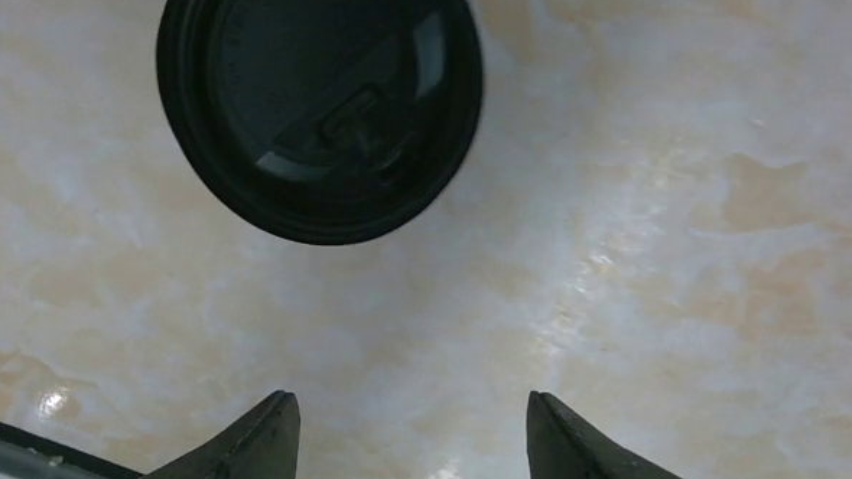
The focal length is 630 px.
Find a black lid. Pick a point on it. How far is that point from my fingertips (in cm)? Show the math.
Where the fingertips would meet: at (411, 409), depth: about 14.9 cm
Black lid: at (322, 71), depth: about 19.1 cm
Forward = object depth - fingertip depth = 19.1 - 14.9 = 4.2 cm
Right of the fingertips: about -2.7 cm
Down from the fingertips: about -9.8 cm
Distance = sqrt(forward^2 + right^2 + down^2) = sqrt(4.2^2 + (-2.7)^2 + (-9.8)^2) = 11.0 cm
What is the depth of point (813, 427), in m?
0.280
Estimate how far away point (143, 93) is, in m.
0.213
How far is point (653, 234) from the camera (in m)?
0.236
